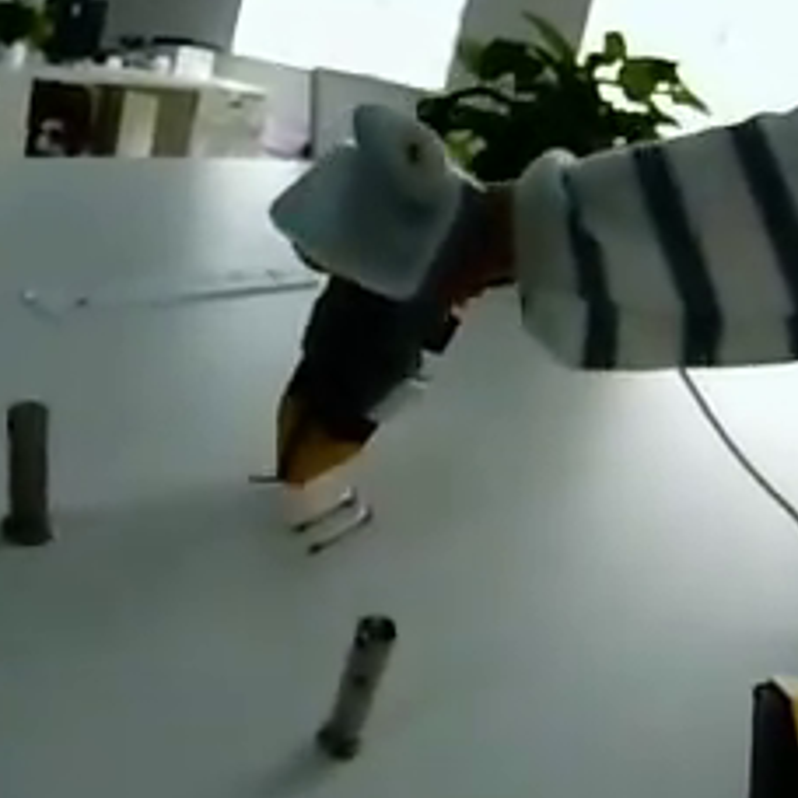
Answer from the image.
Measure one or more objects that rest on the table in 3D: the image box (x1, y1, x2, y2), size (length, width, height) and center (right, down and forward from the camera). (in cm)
dark gray cylinder: [318, 616, 396, 760], [1.3, 0.9, 6.2], [-1.5, 10.3, 24.4] cm

